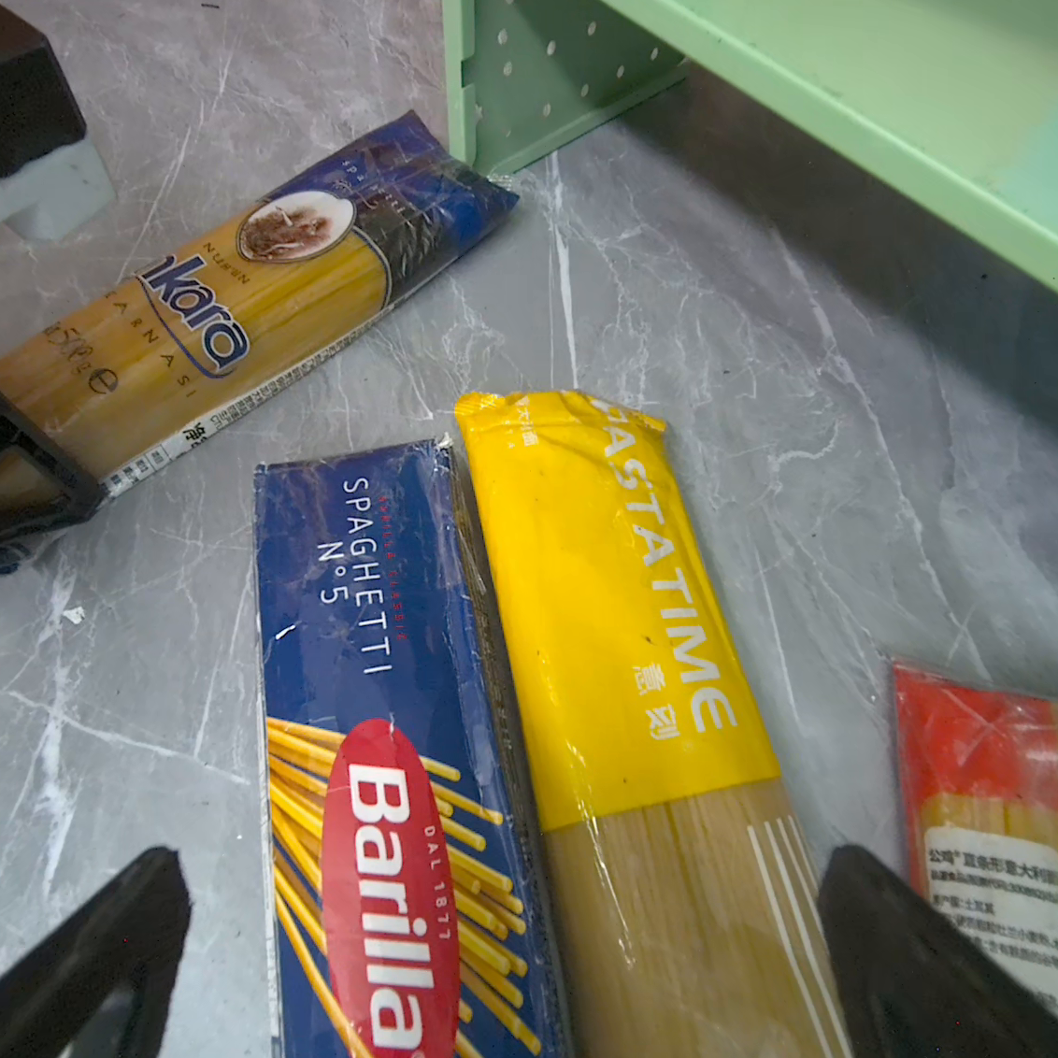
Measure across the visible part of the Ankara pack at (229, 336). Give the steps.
Actual size: about 7.1 cm
Opposite edges: (178, 251), (267, 398)
Size in pixels = sqrt((267 - 178)^2 + (398 - 251)^2) = 172 px
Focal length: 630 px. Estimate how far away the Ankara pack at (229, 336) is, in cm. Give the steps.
Distance from the camera = focal length * actual size / size in pixels = 630 * 7.1 / 172 = 26.0 cm
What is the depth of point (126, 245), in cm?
31.7
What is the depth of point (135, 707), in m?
0.219
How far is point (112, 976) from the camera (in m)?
0.076
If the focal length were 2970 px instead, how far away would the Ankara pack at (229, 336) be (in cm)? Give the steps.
Distance from the camera = focal length * actual size / size in pixels = 2970 * 7.1 / 172 = 122.6 cm
